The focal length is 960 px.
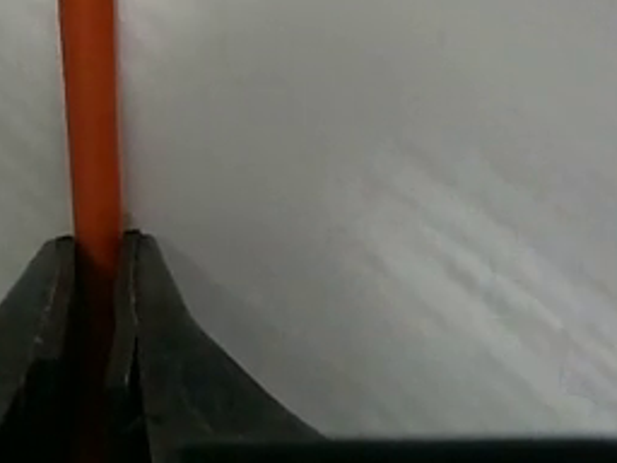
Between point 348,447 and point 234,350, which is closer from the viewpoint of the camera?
point 348,447

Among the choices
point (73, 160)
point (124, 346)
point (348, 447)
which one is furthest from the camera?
point (73, 160)

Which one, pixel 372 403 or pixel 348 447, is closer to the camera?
pixel 348 447

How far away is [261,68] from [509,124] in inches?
1.49

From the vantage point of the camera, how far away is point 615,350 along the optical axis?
15.6 centimetres

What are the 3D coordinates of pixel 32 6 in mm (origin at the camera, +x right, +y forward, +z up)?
(-41, 137, 34)

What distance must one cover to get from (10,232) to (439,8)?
2.88 inches

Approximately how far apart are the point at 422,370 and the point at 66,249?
0.190 feet

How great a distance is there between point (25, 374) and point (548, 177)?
0.297ft

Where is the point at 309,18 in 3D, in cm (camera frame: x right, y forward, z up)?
(0.0, 14.3, 3.2)

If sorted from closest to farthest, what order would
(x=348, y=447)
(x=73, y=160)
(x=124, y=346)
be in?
(x=348, y=447) → (x=124, y=346) → (x=73, y=160)

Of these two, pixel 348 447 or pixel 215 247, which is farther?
pixel 215 247

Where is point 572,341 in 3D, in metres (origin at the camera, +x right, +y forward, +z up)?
(0.039, 0.155, -0.016)

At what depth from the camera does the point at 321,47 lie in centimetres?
14.4

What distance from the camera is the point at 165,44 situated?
141 millimetres

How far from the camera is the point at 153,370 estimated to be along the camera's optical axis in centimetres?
9.1

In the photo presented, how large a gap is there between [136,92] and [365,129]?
0.035 meters

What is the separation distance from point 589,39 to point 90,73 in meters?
0.074

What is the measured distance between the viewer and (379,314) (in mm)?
151

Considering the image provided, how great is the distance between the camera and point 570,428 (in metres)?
0.157

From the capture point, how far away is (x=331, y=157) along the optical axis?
0.480ft

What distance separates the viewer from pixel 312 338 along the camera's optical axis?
150 millimetres

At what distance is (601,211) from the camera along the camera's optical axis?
0.152 metres
